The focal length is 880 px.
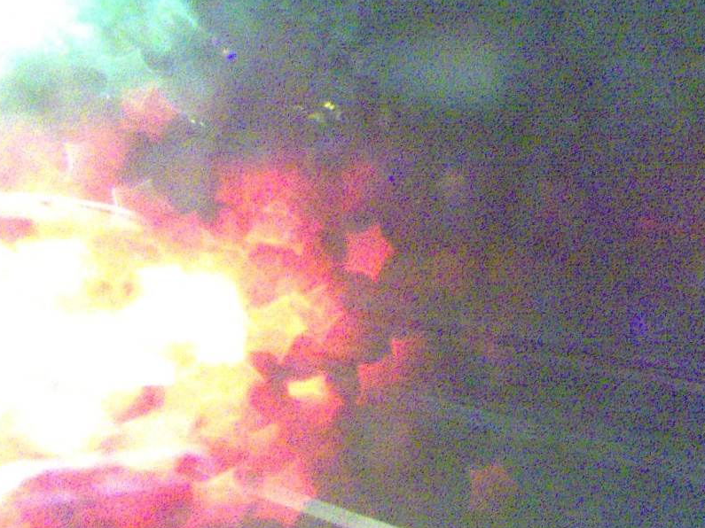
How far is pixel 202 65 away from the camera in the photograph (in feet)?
44.0

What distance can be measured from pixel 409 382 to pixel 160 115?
5.93 meters

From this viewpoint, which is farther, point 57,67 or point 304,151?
point 304,151

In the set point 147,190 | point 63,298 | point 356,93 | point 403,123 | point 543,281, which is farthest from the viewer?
point 356,93

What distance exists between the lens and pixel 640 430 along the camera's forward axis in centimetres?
792

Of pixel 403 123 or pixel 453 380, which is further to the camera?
pixel 403 123

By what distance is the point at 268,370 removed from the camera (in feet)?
12.7

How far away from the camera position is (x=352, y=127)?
29.5 meters

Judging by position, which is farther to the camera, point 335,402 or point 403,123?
point 403,123

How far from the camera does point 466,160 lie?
21033 mm

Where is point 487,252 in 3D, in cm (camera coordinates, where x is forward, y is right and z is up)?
(2165, 337, 29)

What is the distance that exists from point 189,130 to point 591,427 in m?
7.90

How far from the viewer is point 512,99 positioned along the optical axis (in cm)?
2177

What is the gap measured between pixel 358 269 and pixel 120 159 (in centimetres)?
1531

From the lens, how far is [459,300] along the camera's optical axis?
20.2 meters

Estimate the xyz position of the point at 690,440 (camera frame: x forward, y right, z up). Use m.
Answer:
(7.73, 3.12, -1.59)

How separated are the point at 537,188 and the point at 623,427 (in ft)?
49.5

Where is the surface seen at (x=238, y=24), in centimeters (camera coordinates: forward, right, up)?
(1361, -164, 346)

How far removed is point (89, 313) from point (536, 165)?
65.8ft

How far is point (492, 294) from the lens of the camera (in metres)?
19.9

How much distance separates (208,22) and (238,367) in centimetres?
1042

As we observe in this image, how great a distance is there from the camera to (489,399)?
889 centimetres

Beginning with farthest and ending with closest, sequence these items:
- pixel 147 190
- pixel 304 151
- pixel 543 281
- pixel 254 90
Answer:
pixel 147 190 → pixel 304 151 → pixel 543 281 → pixel 254 90
